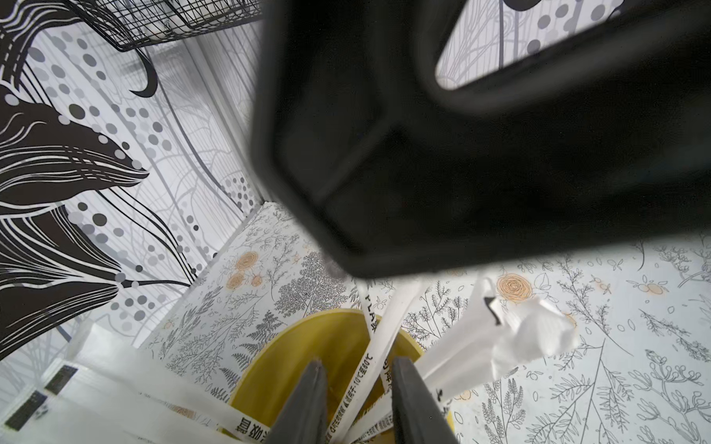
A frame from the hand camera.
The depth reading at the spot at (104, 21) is 13 in.
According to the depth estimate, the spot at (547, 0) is 12 in from the camera.
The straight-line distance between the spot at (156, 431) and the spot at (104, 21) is 18 in.
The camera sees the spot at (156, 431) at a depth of 4 in.
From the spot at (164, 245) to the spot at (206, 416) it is 15 in.
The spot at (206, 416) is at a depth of 5 in.
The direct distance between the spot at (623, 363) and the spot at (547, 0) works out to 14 in.
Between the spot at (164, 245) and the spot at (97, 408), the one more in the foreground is the spot at (97, 408).
